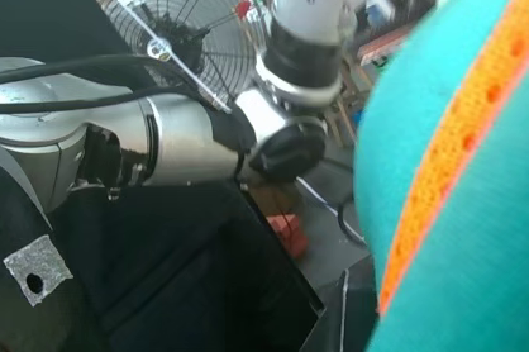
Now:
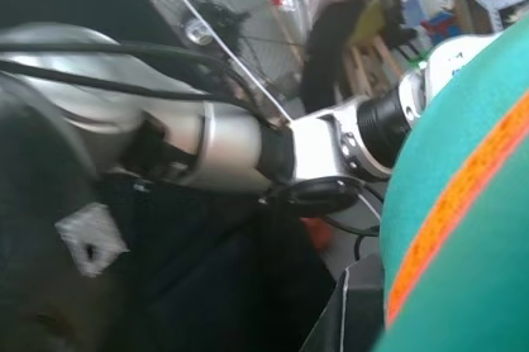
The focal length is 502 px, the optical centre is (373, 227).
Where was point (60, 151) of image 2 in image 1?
[0, 188]
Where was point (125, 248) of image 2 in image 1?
[69, 275]
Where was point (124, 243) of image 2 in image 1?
[68, 270]
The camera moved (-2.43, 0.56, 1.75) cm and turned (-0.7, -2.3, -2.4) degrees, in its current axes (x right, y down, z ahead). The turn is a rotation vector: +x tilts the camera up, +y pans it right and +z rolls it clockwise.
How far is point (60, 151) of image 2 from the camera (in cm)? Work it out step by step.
Same point in image 1: (0, 188)
Lens distortion: too large to triangulate
Depth ≈ 21.2 cm
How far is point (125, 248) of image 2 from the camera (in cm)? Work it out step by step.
Same point in image 1: (69, 275)
Lens distortion: small
Corrected for the turn = (69, 275) rotated by (0.7, 2.3, 2.4) degrees = (95, 256)
Shift in x = 95 − 125 = -30 px
Pixels from centre = 95 − 373 = -278 px
Depth = (focal length × move right − pixels from centre × move ahead) / shift = (502 × (-2.43) − (-278) × 1.75) / (-30) = (-1219.86 − (-486.5)) / (-30) = -733.36 / (-30) = 24.4 cm
